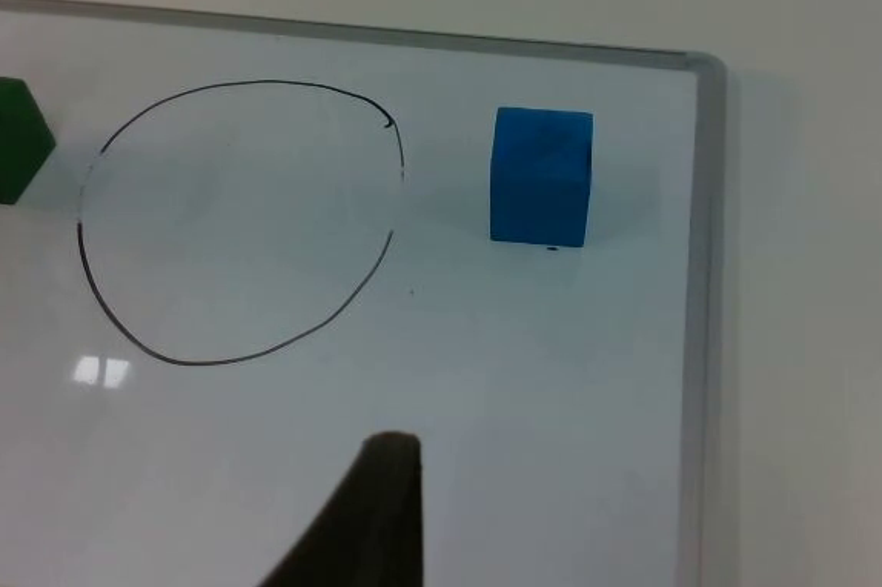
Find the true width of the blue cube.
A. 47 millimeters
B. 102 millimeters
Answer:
A
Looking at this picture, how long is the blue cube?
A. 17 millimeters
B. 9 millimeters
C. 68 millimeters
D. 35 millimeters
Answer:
C
